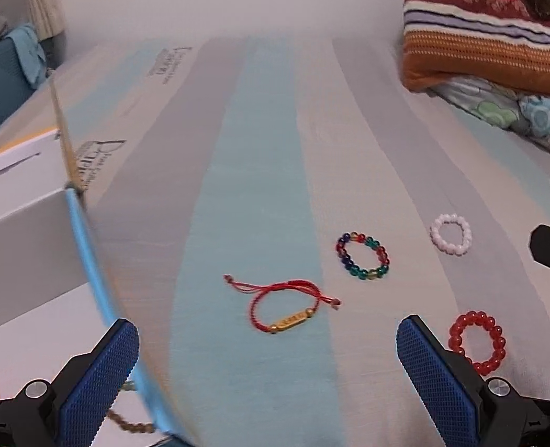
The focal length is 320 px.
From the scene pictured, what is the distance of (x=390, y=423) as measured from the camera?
221 millimetres

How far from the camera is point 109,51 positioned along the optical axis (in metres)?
0.942

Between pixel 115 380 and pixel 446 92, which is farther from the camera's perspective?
pixel 446 92

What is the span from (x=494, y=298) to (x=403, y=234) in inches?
5.63

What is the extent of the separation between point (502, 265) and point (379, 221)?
0.184m

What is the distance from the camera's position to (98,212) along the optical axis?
39.5 cm

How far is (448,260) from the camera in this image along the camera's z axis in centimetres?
34.9

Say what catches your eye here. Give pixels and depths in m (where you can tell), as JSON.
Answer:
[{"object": "gold bar", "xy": [292, 320], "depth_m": 0.286}, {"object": "pale pink bead bracelet", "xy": [450, 233]}, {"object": "brown bead strand", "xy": [130, 425]}, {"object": "multicoloured glass-bead bracelet", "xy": [362, 256]}]

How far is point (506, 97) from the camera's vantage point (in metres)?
0.678

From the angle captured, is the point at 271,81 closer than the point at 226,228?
No

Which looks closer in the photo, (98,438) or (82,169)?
(98,438)

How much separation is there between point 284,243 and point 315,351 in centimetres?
13.4

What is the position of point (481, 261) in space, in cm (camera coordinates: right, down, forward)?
(26.5, 4.6, 35.1)

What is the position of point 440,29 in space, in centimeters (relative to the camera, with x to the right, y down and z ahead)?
(45.4, -53.3, 67.7)

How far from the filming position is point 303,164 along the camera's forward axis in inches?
19.46

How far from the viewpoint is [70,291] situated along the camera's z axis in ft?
0.976

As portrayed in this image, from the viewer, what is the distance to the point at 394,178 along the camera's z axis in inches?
18.80

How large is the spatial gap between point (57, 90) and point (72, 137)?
0.380 metres
